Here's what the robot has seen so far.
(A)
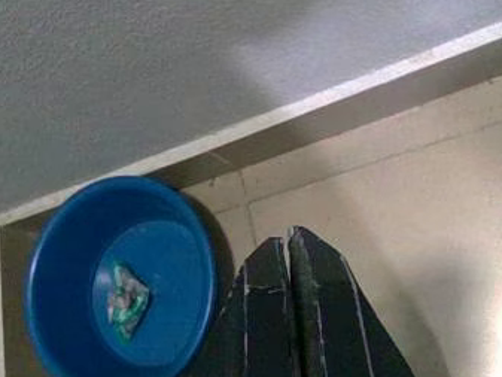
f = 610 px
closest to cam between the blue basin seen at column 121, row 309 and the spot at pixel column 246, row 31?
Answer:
spot at pixel column 246, row 31
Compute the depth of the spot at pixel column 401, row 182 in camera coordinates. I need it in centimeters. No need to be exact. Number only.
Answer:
74
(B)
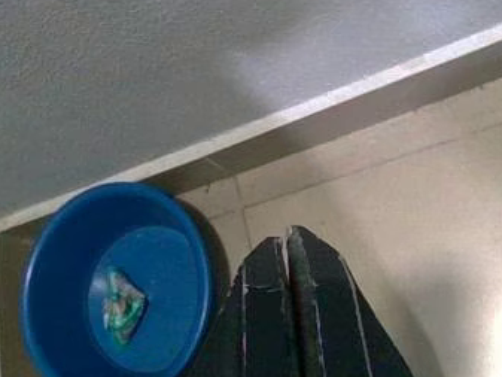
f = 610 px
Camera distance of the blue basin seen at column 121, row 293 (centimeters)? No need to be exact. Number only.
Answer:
84
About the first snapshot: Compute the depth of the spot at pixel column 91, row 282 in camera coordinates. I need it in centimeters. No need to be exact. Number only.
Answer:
86
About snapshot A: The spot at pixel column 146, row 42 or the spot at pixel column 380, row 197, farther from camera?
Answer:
spot at pixel column 380, row 197
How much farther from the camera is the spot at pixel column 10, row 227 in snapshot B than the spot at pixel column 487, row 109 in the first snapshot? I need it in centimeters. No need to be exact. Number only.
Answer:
12
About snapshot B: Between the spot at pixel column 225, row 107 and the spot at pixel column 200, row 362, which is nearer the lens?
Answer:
spot at pixel column 200, row 362
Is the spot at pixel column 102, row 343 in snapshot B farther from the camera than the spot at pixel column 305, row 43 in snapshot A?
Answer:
Yes.
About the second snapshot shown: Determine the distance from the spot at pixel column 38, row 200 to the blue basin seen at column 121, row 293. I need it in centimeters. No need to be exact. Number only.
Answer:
17
